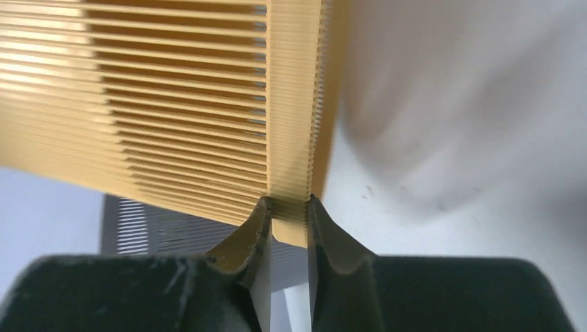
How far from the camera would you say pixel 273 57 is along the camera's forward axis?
0.108 meters

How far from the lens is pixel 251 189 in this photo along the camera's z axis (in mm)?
162

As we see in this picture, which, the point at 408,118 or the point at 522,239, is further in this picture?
the point at 408,118

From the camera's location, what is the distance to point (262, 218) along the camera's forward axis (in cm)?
10.8

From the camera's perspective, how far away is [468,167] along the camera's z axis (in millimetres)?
188

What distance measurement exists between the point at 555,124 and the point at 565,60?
1.13 inches

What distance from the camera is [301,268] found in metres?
0.467

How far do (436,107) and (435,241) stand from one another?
0.099m

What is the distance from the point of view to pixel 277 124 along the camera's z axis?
0.122 m

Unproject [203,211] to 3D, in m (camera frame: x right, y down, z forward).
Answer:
(-0.055, 0.027, 0.177)

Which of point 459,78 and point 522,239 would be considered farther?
point 459,78

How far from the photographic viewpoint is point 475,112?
179 mm

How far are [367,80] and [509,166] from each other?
0.522 feet

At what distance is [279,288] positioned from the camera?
1.652 feet

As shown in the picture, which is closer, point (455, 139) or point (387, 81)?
point (455, 139)

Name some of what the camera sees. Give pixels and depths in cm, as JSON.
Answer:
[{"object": "orange basket", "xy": [173, 90], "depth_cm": 14.5}]

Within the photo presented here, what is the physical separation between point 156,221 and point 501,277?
1.412 ft

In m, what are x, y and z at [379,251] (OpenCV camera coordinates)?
(0.087, 0.086, 0.300)
